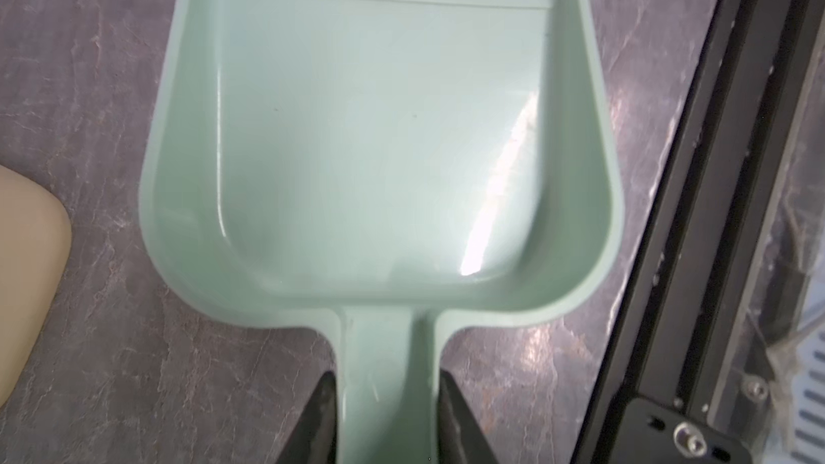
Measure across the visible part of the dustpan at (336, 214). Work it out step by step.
True size ≈ 13.4 cm
Edges: (139, 200), (620, 235)
Size in the image = √((620 - 139)² + (235 - 200)²) = 482 px
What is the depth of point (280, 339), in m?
0.23
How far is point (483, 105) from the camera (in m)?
0.13
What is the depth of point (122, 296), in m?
0.25
